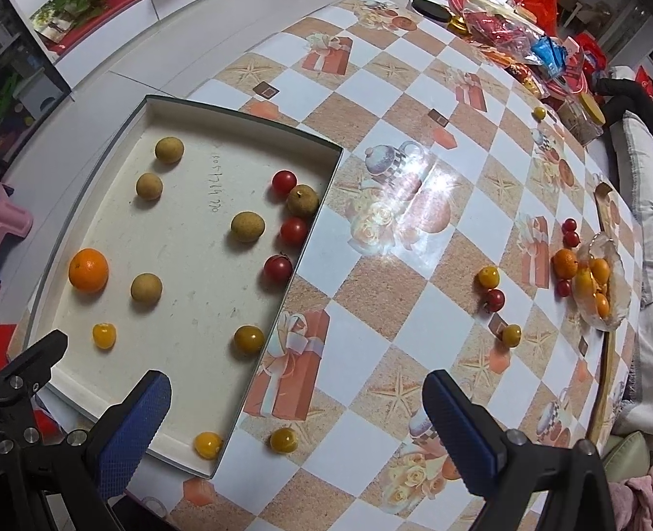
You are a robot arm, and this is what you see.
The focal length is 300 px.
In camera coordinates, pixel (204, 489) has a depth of 19.2 centimetres.
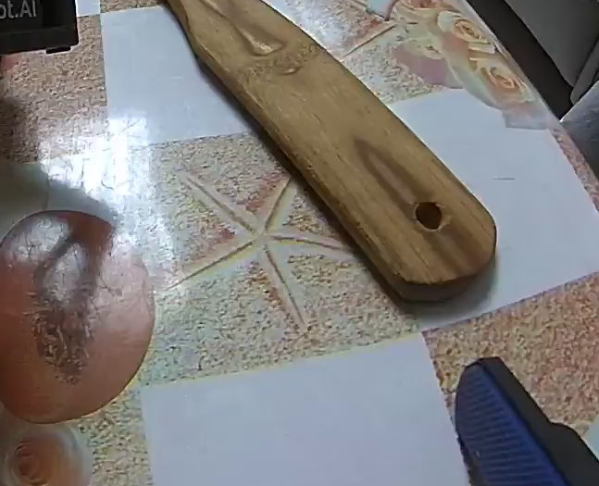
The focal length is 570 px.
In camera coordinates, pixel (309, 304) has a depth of 12.9 centimetres.
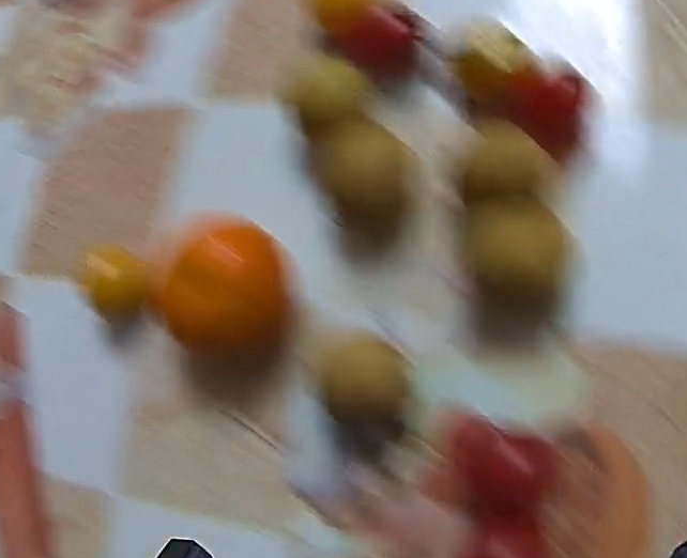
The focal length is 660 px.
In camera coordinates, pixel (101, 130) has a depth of 23.4 centimetres.
